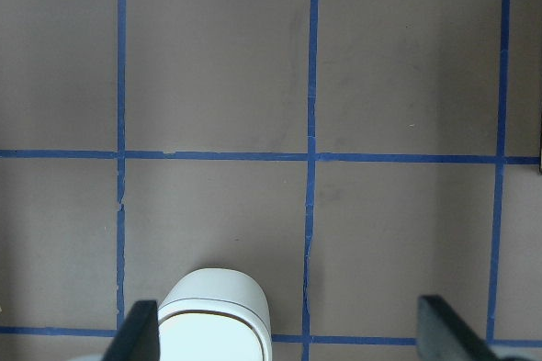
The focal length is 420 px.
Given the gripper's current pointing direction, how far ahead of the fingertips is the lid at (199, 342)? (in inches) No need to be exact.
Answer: 10
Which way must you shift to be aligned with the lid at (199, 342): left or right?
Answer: left
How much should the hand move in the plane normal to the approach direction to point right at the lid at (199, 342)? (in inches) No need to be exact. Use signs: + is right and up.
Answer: [-3, -6]
